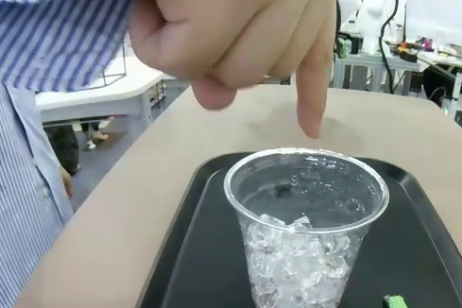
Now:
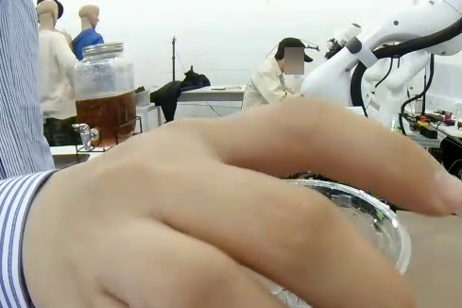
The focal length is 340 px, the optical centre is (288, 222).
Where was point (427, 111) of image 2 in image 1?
[408, 41]
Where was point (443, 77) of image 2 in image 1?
[424, 5]
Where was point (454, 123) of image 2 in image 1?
[434, 50]
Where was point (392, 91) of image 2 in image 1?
[372, 15]
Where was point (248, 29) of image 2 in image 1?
out of view
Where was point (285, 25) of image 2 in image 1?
out of view
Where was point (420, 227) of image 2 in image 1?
[392, 103]
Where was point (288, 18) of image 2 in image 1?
out of view
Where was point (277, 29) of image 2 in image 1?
out of view
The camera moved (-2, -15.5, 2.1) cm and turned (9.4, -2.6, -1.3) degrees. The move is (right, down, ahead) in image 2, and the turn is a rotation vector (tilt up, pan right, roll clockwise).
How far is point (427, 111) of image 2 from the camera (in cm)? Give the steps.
In image 1: (408, 41)
Lens distortion: too large to triangulate
Depth ≈ 238.0 cm
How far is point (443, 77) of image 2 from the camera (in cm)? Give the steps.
In image 1: (424, 5)
Lens distortion: too large to triangulate
Depth ≈ 214.5 cm
